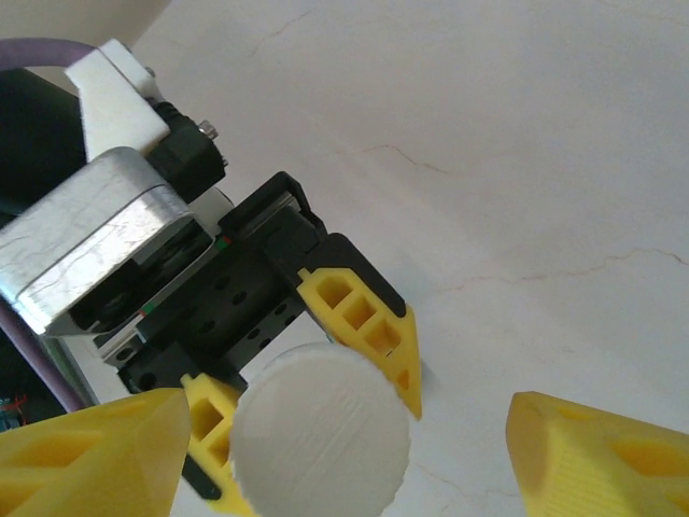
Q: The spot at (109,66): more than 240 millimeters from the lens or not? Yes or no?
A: No.
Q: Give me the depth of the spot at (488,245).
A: Approximately 362 millimeters.
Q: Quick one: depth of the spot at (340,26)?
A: Approximately 469 millimeters.
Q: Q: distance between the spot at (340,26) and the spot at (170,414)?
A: Approximately 483 millimeters.
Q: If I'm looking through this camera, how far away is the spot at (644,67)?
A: Approximately 355 millimeters.
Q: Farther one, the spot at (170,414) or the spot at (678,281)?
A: The spot at (678,281).
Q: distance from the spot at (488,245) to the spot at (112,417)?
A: Approximately 333 millimeters.
